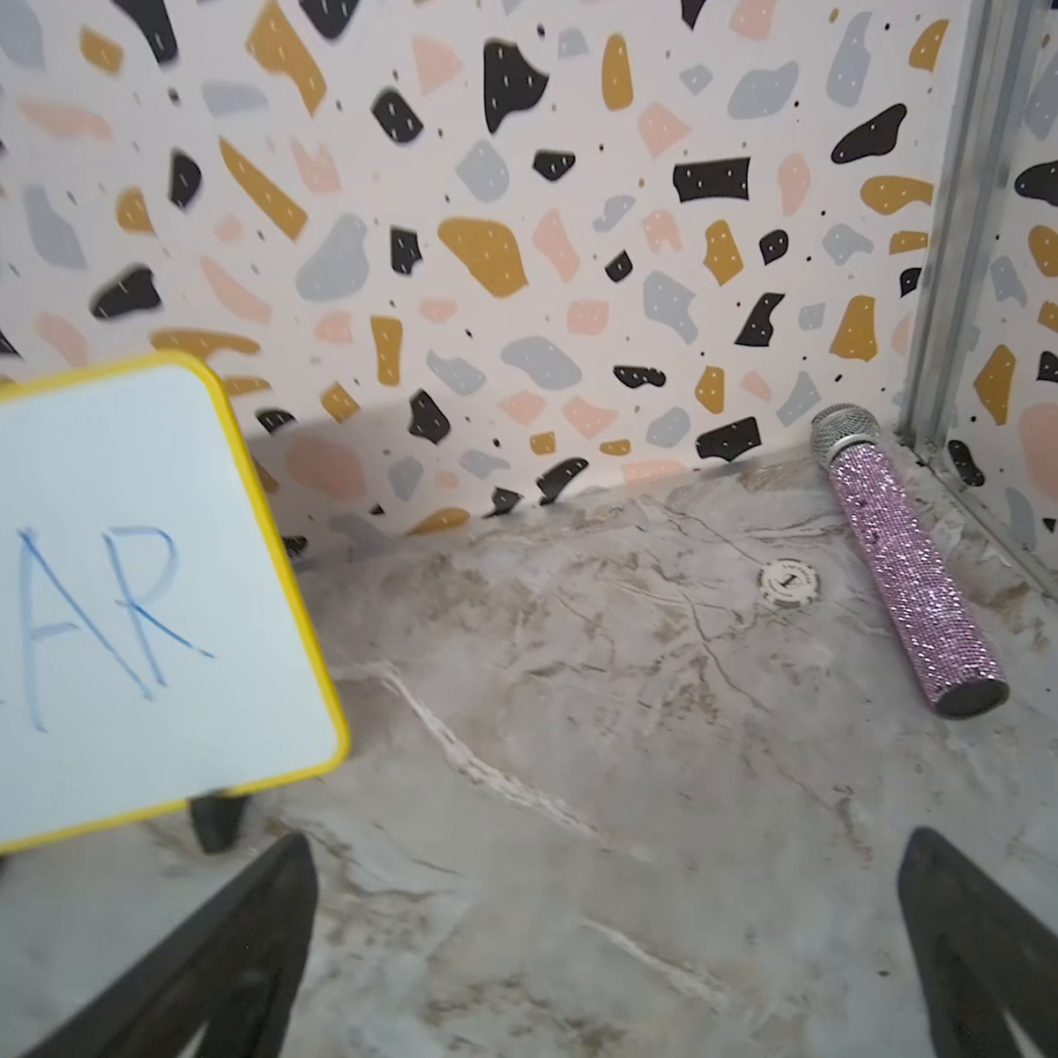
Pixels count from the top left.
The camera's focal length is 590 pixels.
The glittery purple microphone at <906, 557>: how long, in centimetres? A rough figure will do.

around 22 centimetres

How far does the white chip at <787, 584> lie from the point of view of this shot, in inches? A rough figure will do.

around 15 inches

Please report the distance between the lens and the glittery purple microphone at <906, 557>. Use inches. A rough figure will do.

around 14 inches

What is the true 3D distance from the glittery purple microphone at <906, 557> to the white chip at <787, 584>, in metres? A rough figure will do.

around 0.07 metres

